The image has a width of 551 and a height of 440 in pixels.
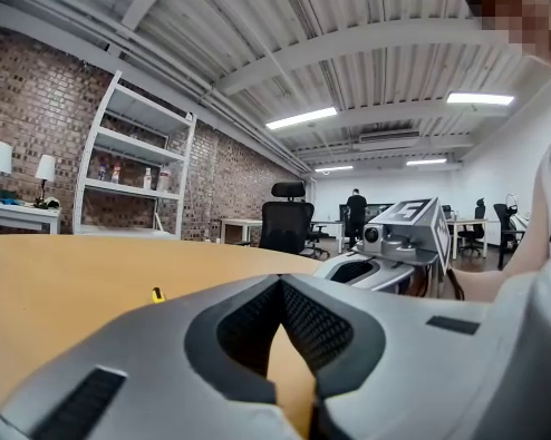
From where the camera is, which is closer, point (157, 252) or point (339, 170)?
point (157, 252)

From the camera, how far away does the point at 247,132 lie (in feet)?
9.925

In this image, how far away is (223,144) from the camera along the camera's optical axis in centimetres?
283.5

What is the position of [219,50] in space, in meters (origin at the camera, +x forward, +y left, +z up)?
(1.427, 0.757, 2.148)

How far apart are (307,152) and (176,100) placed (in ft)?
11.778

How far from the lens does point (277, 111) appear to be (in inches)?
113.50

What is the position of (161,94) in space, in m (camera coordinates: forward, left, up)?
(1.625, 1.607, 1.660)

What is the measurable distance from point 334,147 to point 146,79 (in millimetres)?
4330

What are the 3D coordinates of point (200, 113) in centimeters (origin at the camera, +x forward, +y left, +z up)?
(224.6, 125.8, 171.2)

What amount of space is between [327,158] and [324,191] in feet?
3.339

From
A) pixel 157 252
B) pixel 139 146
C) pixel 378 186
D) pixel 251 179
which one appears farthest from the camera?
pixel 378 186

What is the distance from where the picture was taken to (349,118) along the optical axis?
8.700 ft

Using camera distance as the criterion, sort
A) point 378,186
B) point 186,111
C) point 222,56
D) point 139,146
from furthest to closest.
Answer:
point 378,186
point 186,111
point 222,56
point 139,146

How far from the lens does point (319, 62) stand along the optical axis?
1609 mm

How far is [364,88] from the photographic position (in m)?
2.017

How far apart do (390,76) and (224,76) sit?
2.591 m

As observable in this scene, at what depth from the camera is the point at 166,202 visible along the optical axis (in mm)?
2065

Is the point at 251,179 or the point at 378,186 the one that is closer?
the point at 251,179

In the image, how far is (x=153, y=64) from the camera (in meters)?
1.219

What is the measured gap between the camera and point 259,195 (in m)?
4.005

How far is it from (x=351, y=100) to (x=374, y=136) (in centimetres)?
125.6

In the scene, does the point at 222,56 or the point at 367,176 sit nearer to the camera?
the point at 222,56

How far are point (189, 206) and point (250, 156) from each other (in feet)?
6.170
